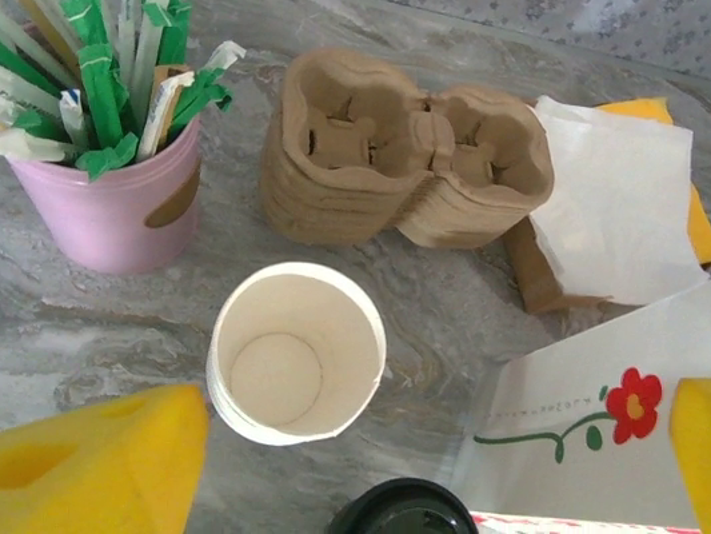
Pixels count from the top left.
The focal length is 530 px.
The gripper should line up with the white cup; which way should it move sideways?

Left

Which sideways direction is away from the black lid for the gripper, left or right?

Right

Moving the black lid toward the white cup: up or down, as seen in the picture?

Up

